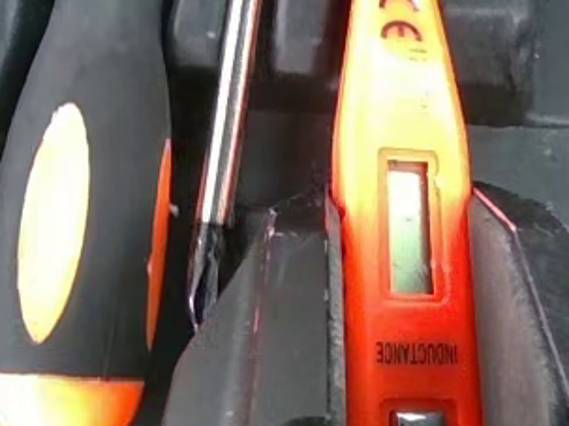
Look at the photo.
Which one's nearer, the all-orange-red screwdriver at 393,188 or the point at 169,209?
The all-orange-red screwdriver at 393,188

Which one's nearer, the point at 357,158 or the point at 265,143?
The point at 357,158

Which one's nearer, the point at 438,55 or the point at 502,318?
The point at 502,318

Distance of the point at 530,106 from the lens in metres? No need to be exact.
Roughly 0.12 m

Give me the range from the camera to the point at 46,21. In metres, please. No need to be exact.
Roughly 0.11 m

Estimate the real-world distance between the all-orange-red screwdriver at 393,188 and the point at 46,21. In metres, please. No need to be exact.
Roughly 0.06 m

